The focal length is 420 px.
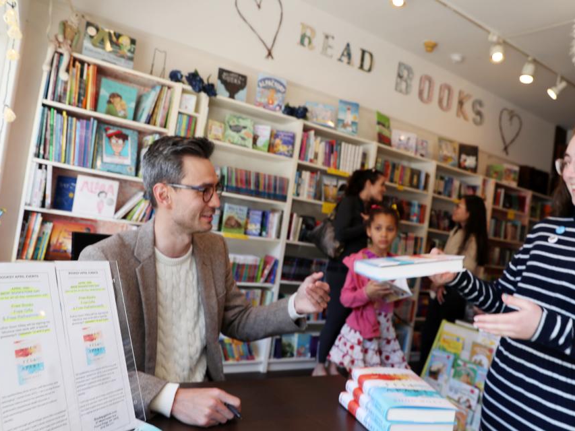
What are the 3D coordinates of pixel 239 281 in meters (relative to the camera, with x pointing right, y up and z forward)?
(-0.42, -0.59, 3.69)

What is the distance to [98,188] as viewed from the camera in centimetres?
309

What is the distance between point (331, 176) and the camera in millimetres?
4336

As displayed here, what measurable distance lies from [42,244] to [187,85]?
5.23 feet

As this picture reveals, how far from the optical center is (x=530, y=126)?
6545 mm

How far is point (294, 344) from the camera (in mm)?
4074

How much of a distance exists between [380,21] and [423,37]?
1.84ft

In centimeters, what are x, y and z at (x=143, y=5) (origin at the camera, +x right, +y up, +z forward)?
(-117, 171, 340)

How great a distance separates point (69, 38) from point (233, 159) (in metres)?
1.58

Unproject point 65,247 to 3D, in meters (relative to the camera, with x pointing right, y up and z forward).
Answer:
(-1.60, -0.23, 3.04)

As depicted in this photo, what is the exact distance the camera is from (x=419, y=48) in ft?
15.8

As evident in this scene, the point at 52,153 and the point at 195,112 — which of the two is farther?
the point at 195,112

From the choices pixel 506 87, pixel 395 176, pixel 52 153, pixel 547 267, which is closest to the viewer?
pixel 547 267

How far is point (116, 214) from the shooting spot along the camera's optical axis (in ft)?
10.3

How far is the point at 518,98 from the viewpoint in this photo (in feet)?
19.6

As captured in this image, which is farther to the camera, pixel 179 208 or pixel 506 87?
pixel 506 87

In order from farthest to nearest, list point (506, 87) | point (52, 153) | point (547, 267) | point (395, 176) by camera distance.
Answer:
point (506, 87), point (395, 176), point (52, 153), point (547, 267)

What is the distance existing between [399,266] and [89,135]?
2644 mm

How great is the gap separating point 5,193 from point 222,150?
1692mm

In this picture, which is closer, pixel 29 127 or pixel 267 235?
pixel 29 127

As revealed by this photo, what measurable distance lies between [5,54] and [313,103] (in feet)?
8.55

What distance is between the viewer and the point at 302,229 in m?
4.08

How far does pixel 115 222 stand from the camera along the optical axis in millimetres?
3174
